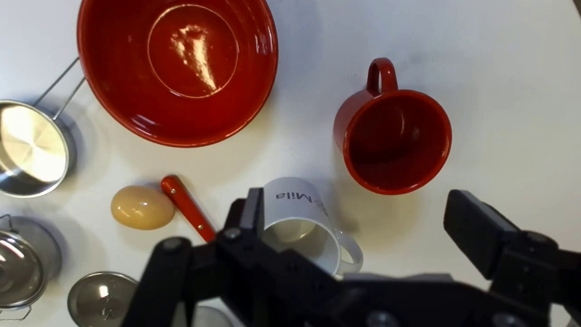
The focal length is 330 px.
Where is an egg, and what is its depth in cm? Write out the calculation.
Pixel: (142, 207)
Edge pixels: (138, 228), (147, 187)
Span in the image = sqrt((147 - 138)^2 + (228 - 187)^2) = 42 px
True span: about 4.3 cm
Depth = focal length * true span / span in the image = 330 * 4.3 / 42 = 33.8 cm
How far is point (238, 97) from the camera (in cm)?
32.0
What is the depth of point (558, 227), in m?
0.403
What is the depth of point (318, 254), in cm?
34.3
